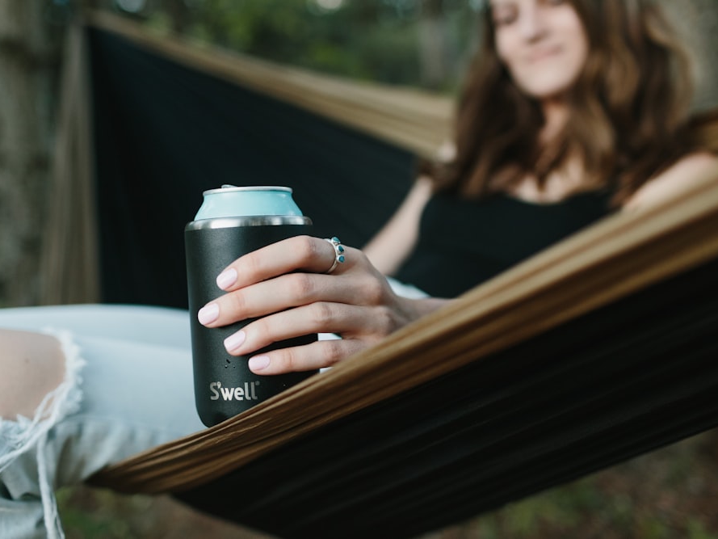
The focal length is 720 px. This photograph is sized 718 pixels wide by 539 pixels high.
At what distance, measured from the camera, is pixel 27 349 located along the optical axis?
86 centimetres

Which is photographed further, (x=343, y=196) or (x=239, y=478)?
(x=343, y=196)

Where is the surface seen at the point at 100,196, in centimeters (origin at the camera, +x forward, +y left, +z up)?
(217, 77, 22)

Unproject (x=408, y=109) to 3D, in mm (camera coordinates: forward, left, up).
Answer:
(2397, -163, 529)

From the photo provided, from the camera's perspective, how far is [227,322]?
0.68 metres

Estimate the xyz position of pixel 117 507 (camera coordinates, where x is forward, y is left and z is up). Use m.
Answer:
(2.28, 0.76, -0.75)

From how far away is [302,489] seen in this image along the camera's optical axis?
952 millimetres

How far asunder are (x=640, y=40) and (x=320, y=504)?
128 centimetres

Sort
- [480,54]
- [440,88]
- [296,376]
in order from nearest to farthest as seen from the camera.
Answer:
[296,376] → [480,54] → [440,88]

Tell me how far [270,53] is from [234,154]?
607 centimetres

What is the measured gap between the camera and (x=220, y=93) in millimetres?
2251

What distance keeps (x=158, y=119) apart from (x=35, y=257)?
2.84ft

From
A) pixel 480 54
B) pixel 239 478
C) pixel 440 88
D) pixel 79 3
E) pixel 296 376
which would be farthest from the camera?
pixel 440 88

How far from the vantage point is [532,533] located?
6.68ft

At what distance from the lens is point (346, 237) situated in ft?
7.07

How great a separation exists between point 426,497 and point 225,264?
0.50 meters

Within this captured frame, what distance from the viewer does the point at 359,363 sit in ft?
2.19

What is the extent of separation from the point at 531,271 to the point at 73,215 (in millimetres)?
1816

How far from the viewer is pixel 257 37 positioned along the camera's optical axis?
284 inches

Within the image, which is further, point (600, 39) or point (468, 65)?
point (468, 65)

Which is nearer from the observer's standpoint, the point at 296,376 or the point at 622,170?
the point at 296,376

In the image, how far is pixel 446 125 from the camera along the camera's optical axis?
2423 mm

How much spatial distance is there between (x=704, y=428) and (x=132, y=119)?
6.05 feet
